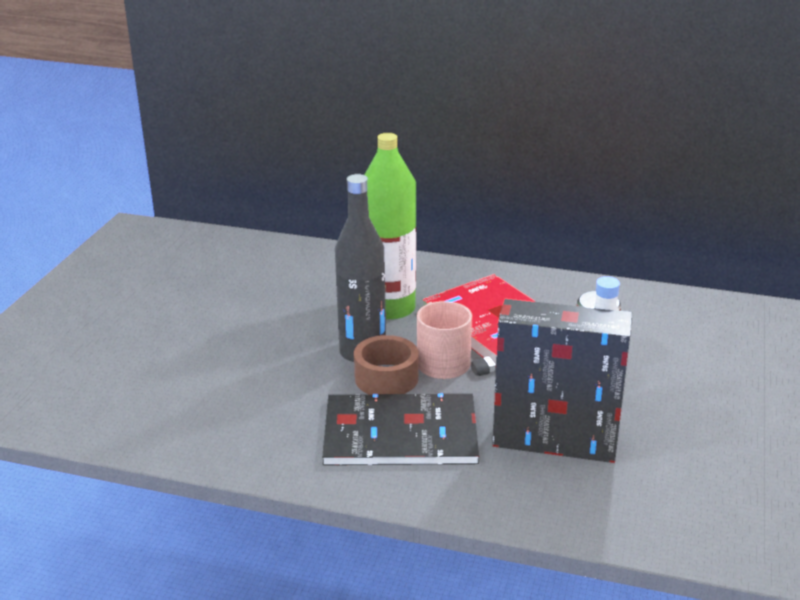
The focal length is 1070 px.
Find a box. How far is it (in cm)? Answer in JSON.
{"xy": [560, 379], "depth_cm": 142.8}
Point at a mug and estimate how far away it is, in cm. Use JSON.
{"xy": [444, 345], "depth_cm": 162.5}
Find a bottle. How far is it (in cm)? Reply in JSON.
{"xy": [359, 273], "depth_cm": 161.2}
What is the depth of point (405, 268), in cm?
176.6
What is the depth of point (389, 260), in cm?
174.8
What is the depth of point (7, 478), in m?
2.610
